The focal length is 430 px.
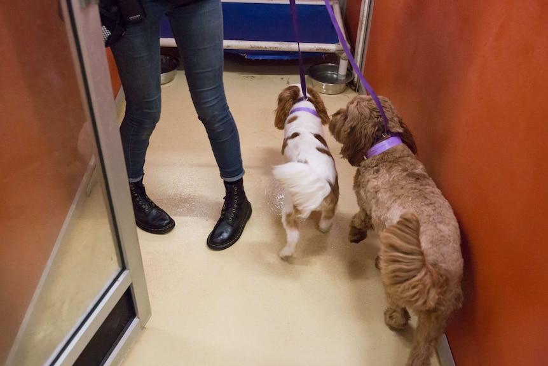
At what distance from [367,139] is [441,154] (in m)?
0.27

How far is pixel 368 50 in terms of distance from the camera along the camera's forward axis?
8.90 ft

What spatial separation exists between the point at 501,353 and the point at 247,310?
31.8 inches

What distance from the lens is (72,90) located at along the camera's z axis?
1.07 m

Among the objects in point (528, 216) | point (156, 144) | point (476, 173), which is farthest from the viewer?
point (156, 144)

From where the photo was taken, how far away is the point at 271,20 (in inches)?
117

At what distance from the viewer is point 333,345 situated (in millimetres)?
1435

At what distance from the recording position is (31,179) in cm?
129

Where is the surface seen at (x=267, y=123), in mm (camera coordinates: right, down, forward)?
(-36, -361, 2578)

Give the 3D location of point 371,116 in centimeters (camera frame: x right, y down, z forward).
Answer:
(35, -24, 155)

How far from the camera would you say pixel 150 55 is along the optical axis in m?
1.31

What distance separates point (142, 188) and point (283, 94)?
0.75m

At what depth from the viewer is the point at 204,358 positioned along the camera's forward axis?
54.2 inches

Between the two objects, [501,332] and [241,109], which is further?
[241,109]

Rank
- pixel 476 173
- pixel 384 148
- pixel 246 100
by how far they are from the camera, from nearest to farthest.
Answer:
pixel 476 173
pixel 384 148
pixel 246 100

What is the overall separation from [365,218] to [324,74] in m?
1.70

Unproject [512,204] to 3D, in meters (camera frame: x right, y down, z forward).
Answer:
(0.59, 0.05, 1.06)

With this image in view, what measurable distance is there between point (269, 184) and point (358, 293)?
739 millimetres

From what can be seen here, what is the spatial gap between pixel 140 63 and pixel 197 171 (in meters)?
0.94

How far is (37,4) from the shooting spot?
3.35ft

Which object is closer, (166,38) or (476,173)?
(476,173)

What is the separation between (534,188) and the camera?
98 cm

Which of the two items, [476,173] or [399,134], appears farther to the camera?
[399,134]
